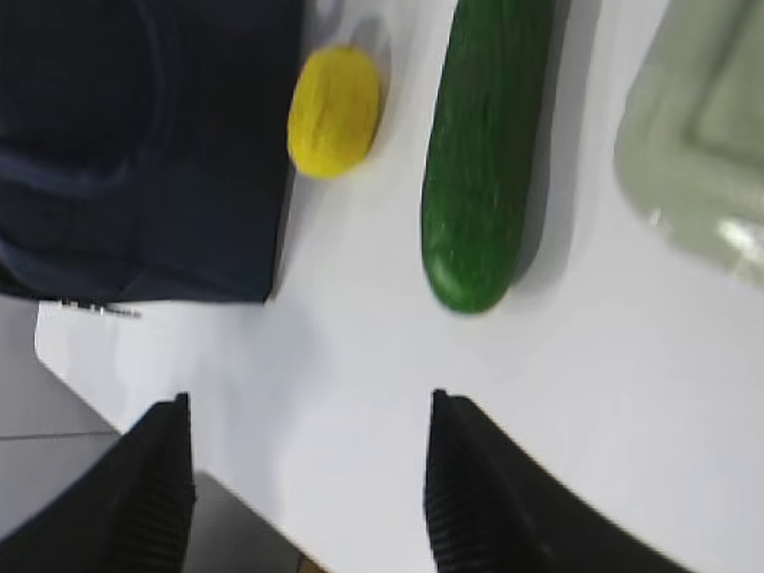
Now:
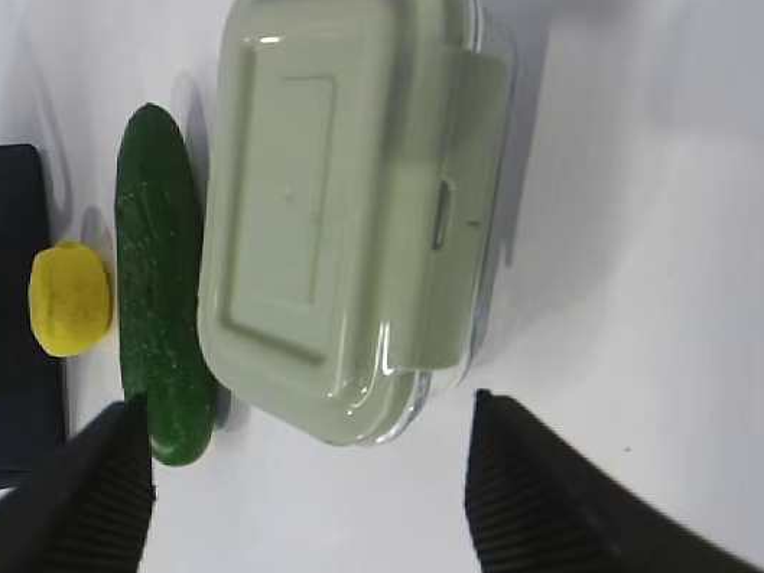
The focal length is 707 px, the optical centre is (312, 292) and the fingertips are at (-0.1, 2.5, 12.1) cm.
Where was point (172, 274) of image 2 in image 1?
[513, 94]
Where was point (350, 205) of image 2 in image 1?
out of view
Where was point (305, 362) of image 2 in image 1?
out of view
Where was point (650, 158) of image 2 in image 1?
out of view
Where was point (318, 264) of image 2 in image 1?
out of view
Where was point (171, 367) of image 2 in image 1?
[491, 202]
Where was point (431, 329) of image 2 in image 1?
out of view
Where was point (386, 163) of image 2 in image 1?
out of view
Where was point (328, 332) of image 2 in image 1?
out of view
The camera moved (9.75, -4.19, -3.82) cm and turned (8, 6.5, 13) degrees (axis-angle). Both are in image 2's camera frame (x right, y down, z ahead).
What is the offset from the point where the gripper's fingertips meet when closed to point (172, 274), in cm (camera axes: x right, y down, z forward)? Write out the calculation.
Same point in image 1: (513, 94)
Lens distortion: small
Corrected for the turn = (513, 94) rotated by (-8, -6.5, -13) degrees = (389, 171)
Disparity in x = 389 - 172 = 217 px
Pixels from centre = 389 - 312 = 77 px
Depth = (focal length * move right - pixels from centre * move ahead) / disparity = (707 * 9.75 - 77 * (-3.82)) / 217 = (6893.25 - (-294.14)) / 217 = 7187.39 / 217 = 33.1 cm
Right of the camera = (x - centre x) * depth / focal length = (172 - 312) * 33.1 / 707 = -6.6 cm
Down from the camera = (y - centre y) * depth / focal length = (274 - 292) * 33.1 / 707 = -0.8 cm
Offset = (right, down, depth) - fingertips = (-6.6, -0.8, 33.1) - (-0.1, 2.5, 12.1) = (-6.5, -3.3, 21.0) cm
Between the fingers? no
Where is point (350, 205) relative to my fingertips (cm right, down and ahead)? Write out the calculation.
Same point in image 1: out of view, so can't triangulate
Depth ≈ 19.5 cm
Right of the camera = (x - centre x) * depth / focal length = (350 - 312) * 19.5 / 707 = 1.0 cm
Down from the camera = (y - centre y) * depth / focal length = (205 - 292) * 19.5 / 707 = -2.4 cm
Offset = (right, down, depth) - fingertips = (1.0, -2.4, 19.5) - (-0.1, 2.5, 12.1) = (1.1, -4.9, 7.4) cm
Between the fingers? no
